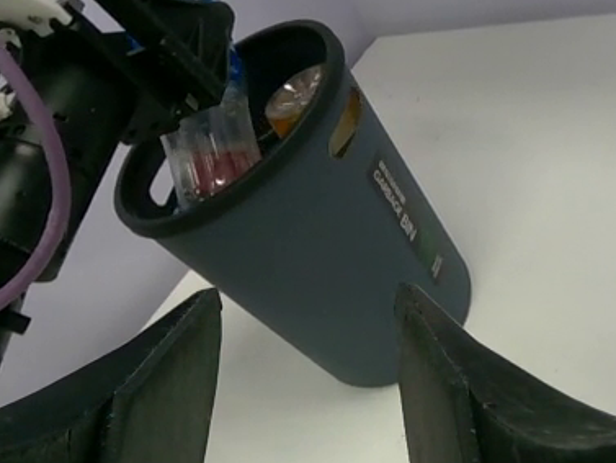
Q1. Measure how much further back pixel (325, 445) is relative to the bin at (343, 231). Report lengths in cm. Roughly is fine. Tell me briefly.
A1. Approximately 11 centimeters.

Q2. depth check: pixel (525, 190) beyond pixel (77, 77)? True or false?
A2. true

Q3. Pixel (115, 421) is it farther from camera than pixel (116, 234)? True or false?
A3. false

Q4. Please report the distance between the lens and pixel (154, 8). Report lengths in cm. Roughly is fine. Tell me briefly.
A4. Looks like 34 centimeters.

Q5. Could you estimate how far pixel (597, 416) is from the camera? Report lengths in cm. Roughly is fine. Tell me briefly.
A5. The camera is 7 centimeters from pixel (597, 416).

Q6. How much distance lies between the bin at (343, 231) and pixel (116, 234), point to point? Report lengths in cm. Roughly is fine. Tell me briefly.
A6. About 48 centimeters apart.

